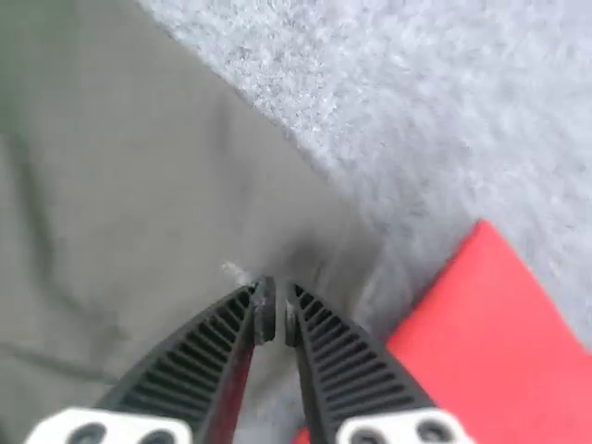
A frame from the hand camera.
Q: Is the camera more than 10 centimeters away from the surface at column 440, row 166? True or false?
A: True.
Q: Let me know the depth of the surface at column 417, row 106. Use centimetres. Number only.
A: 23.8
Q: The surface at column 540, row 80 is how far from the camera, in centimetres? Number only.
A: 27.0
